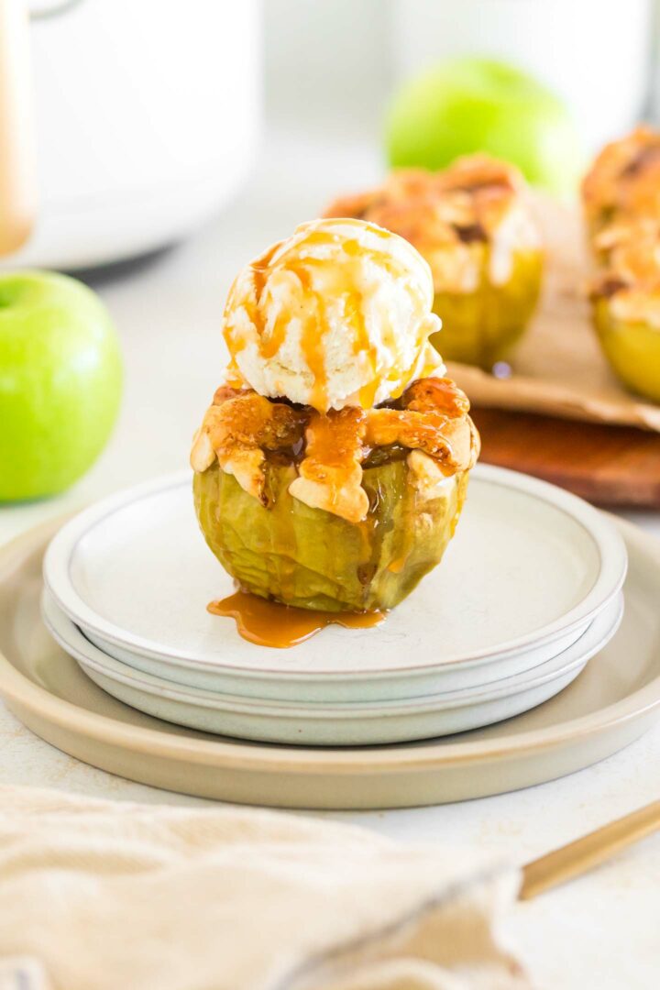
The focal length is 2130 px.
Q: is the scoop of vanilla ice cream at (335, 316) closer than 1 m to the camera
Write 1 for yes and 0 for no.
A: 1
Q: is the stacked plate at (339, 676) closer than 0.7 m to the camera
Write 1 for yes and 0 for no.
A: 1
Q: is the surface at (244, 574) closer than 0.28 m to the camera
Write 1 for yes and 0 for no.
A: 0
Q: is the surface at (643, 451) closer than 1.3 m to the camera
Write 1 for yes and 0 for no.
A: 1
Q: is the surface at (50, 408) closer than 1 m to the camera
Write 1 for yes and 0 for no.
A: 1
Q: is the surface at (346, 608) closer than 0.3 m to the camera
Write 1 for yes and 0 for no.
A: 0
